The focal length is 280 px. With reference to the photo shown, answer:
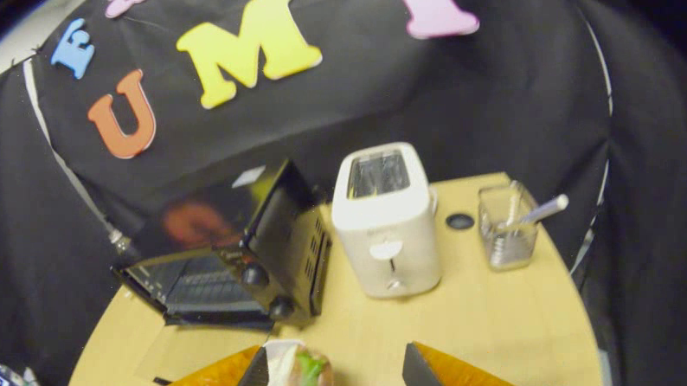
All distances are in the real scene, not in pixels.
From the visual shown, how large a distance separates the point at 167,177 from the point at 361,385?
827mm

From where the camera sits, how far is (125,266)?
0.35 metres

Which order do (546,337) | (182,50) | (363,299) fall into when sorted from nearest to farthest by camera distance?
(546,337)
(363,299)
(182,50)

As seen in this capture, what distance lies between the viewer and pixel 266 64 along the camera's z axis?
598mm

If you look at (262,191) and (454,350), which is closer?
(454,350)

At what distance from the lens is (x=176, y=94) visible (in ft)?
2.09

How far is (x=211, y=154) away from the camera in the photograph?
2.335ft

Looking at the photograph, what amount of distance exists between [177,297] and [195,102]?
1.864 feet

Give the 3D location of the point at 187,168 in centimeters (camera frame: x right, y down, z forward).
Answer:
(-45.9, -10.3, 73.4)

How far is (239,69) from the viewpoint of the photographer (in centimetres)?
60.8

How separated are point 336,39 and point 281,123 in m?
0.28

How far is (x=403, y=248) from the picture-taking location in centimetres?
32.4

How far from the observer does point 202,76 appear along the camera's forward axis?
616 millimetres

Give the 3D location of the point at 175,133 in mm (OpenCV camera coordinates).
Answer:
(-478, -220, 688)

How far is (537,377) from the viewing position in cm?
19.4

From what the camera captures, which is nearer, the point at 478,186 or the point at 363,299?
the point at 363,299

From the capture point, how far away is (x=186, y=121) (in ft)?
2.21

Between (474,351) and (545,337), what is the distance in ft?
0.35

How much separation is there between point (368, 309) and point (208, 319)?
28.0 cm

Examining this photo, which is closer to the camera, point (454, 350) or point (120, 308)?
point (454, 350)

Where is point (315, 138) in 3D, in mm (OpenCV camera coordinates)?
(-68, -155, 681)

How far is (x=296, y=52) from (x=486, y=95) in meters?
0.46

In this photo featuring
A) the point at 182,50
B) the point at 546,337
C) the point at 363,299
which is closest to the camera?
the point at 546,337
